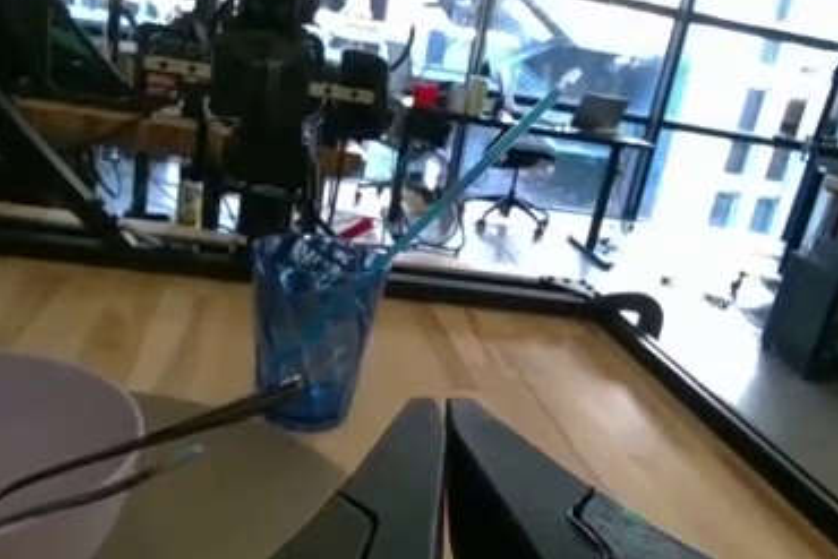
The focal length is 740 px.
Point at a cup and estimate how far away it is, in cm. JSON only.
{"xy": [318, 281], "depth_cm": 43.7}
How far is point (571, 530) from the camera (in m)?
0.067
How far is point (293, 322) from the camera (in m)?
0.450
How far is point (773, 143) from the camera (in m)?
4.604
